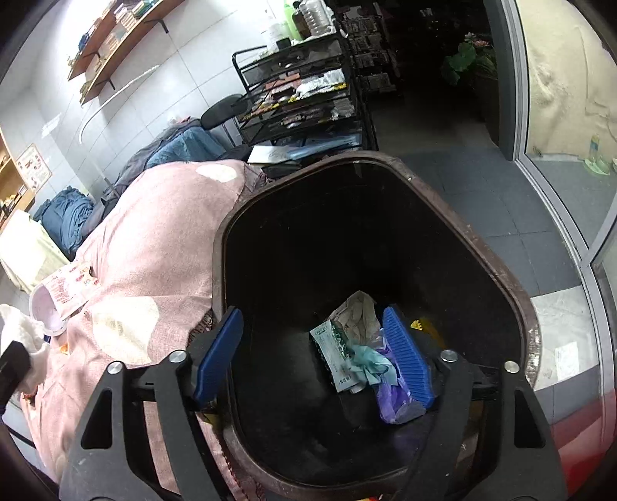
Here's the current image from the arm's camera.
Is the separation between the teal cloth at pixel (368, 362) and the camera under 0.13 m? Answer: No
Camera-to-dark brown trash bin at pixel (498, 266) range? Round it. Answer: 0.12 m
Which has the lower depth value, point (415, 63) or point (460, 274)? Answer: Point (460, 274)
